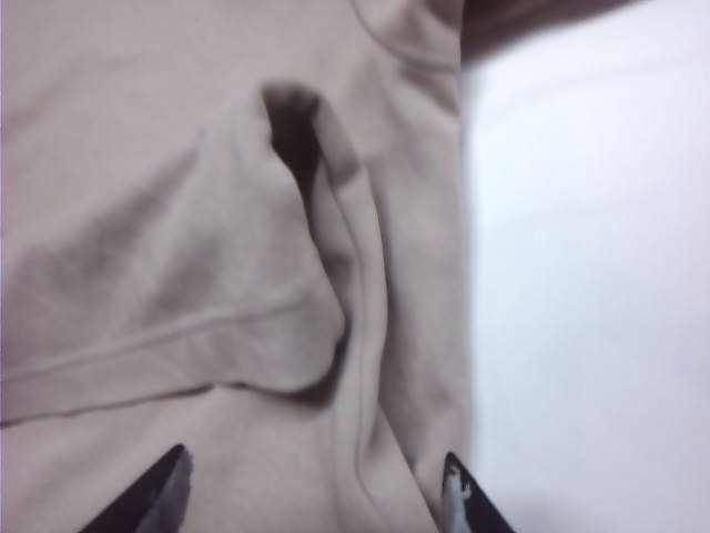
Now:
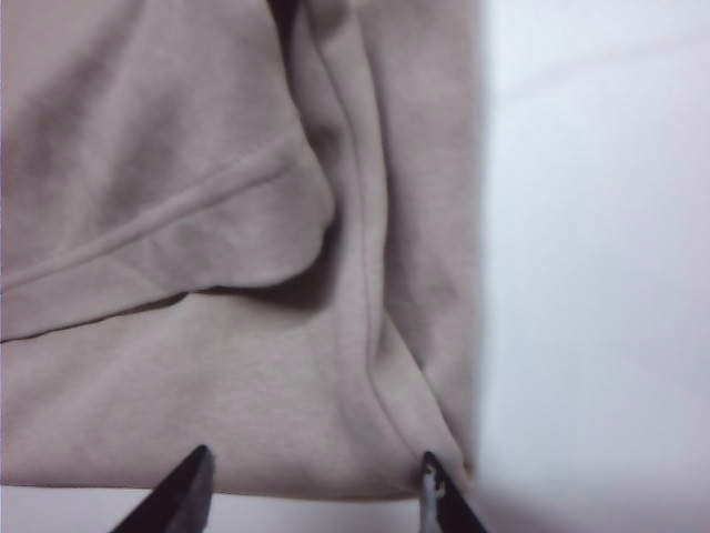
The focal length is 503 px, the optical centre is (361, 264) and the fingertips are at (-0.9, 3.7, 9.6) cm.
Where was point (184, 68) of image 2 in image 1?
[228, 219]
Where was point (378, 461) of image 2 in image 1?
out of view
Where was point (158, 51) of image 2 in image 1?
[207, 203]
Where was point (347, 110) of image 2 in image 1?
[357, 244]
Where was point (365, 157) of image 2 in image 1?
[370, 282]
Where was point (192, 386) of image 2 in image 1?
[213, 470]
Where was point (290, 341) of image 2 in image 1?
[300, 434]
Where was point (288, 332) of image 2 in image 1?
[299, 425]
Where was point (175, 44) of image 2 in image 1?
[222, 200]
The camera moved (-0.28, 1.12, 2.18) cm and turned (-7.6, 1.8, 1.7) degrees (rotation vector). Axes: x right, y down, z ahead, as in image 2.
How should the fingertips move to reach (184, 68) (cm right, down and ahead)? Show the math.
Match in image 1: (228, 219)
Lens distortion: small
Without the rotation = (228, 219) rotated by (7.6, -1.8, -1.7) degrees = (206, 154)
Parallax in y = 154 − 68 = 86 px
Pixels from centre = 154 − 264 = -110 px
Depth = (focal length × move down − pixels from centre × move ahead) ÷ parallax = (503 × 1.12 − (-110) × 2.18) ÷ 86 = (563.36 − (-239.8)) ÷ 86 = 803.16 ÷ 86 = 9.3 cm
Right of the camera = (x − centre x) × depth ÷ focal length = (184 − 361) × 9.3 ÷ 503 = -3.3 cm
Down from the camera = (y − centre y) × depth ÷ focal length = (68 − 264) × 9.3 ÷ 503 = -3.6 cm
Offset = (right, down, depth) − fingertips = (-3.3, -3.6, 9.3) − (-0.9, 3.7, 9.6) = (-2.4, -7.3, -0.3) cm
Would closing now pinch that exact spot? no
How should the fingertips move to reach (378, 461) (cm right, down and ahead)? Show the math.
Match in image 1: out of view, so can't triangulate
Estimated depth ≈ 10.9 cm
Right of the camera = (x − centre x) × depth ÷ focal length = (378 − 361) × 10.9 ÷ 503 = 0.4 cm
Down from the camera = (y − centre y) × depth ÷ focal length = (461 − 264) × 10.9 ÷ 503 = 4.3 cm
Offset = (right, down, depth) − fingertips = (0.4, 4.3, 10.9) − (-0.9, 3.7, 9.6) = (1.3, 0.6, 1.3) cm
Would closing now pinch that exact spot? maybe
